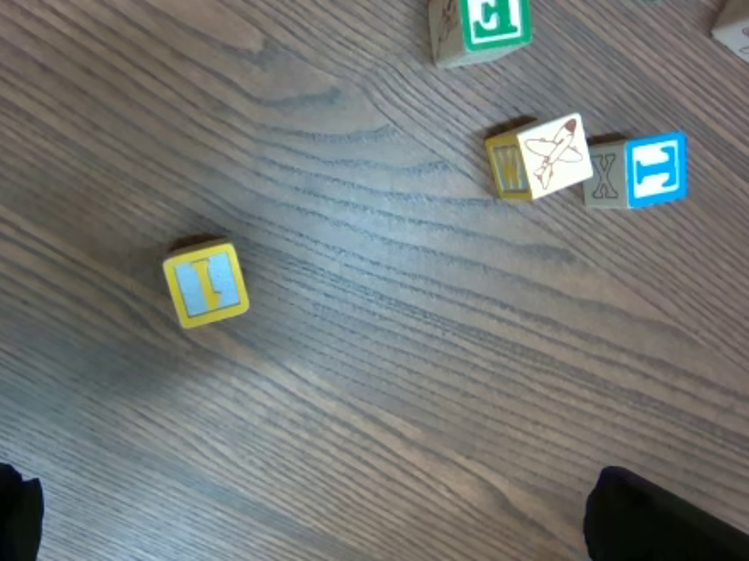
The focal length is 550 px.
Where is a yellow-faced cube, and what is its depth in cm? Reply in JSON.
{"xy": [202, 273], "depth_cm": 22.4}
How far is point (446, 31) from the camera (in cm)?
23.4
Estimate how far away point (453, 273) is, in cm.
27.3
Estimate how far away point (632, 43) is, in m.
0.264
